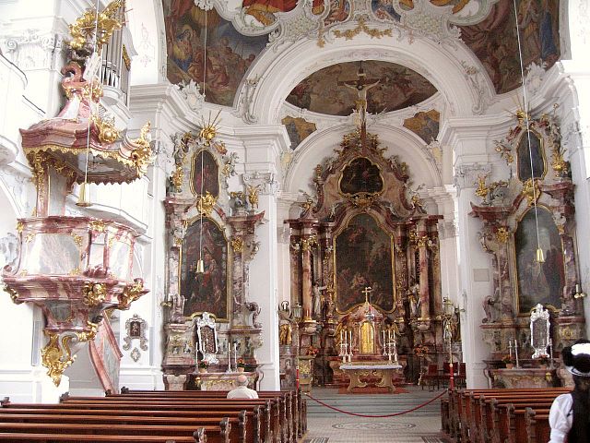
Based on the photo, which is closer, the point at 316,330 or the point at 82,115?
the point at 82,115

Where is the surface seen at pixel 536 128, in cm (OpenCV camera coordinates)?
(542, -207, 1469)

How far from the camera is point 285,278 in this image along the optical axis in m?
21.9

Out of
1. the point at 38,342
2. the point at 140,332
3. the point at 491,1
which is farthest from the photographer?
the point at 491,1

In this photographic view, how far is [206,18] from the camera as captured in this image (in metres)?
15.7

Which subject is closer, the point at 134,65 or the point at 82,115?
the point at 82,115

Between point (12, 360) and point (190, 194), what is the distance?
7779 mm

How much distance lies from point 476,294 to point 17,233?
35.0ft

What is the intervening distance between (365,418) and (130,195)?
6.78 m

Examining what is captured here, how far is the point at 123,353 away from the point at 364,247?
11564mm

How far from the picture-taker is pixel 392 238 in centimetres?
2289

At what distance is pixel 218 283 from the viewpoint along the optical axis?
1551 cm

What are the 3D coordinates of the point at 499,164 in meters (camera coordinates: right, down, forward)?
(4.95, -1.37, 15.91)

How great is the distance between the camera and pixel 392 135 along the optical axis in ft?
75.3

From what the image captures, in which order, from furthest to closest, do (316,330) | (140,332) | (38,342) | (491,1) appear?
(316,330), (491,1), (140,332), (38,342)

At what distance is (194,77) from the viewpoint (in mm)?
15961

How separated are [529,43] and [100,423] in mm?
12993

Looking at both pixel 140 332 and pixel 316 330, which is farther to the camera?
pixel 316 330

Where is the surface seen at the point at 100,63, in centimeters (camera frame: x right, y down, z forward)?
(-292, -238, 988)

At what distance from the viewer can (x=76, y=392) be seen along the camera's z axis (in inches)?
435

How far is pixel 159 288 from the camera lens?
14102mm

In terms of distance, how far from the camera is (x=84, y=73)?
906cm

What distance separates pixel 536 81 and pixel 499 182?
243 cm
